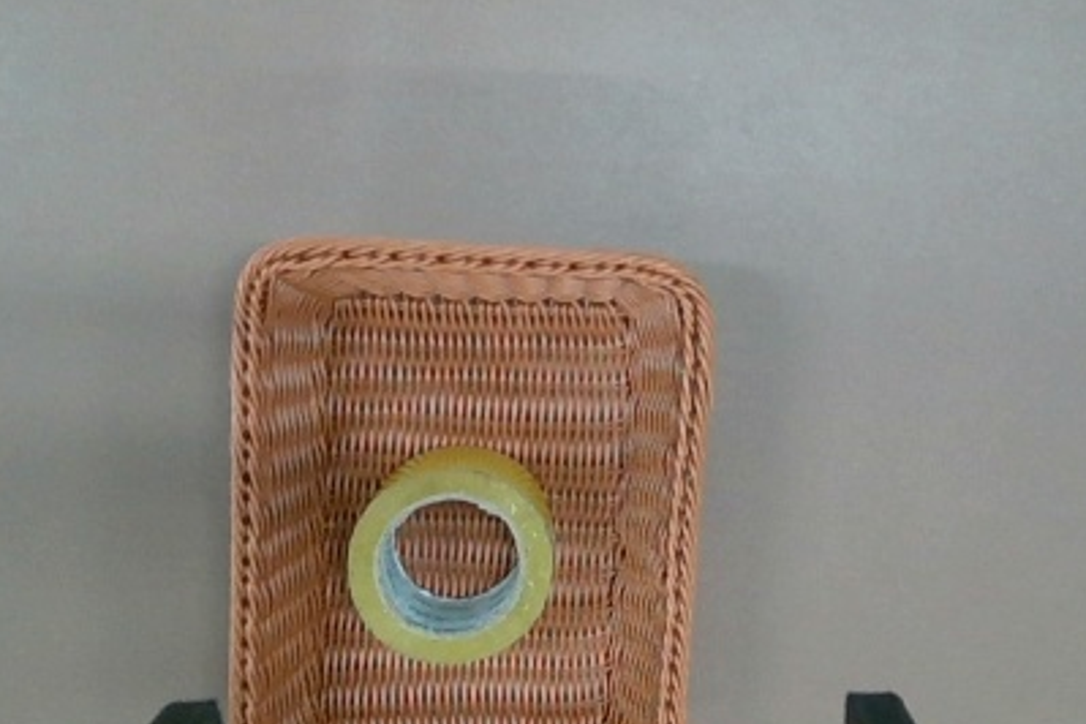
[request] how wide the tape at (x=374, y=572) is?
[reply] 10.9 centimetres
